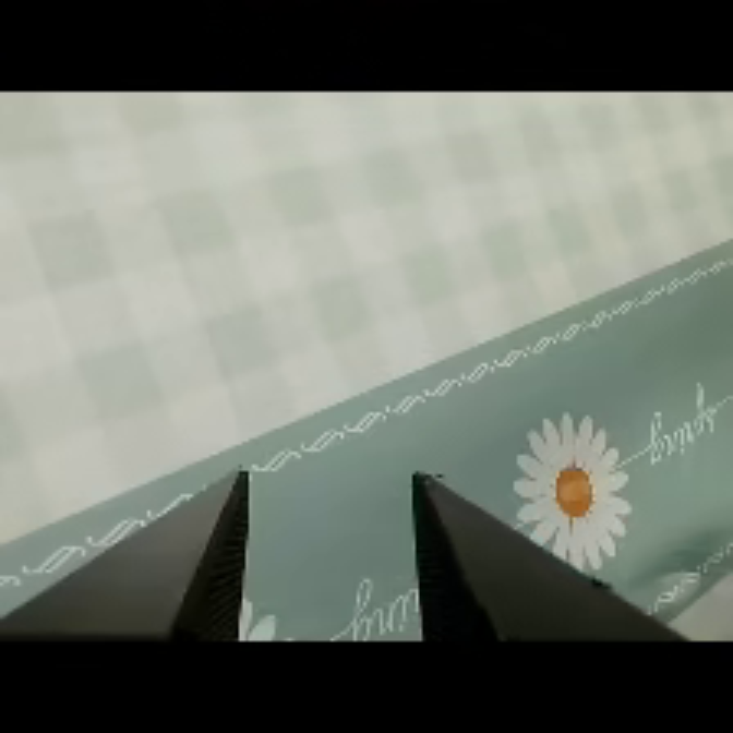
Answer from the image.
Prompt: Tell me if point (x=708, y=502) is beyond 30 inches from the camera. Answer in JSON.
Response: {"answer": false}

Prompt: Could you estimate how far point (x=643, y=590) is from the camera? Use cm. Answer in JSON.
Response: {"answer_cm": 60.6}

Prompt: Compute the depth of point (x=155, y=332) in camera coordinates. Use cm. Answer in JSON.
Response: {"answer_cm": 44.8}

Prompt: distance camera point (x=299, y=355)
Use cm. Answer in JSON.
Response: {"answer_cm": 49.1}

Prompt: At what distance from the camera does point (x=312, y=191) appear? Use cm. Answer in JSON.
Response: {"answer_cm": 51.5}

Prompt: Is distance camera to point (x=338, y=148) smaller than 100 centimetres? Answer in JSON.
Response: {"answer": true}

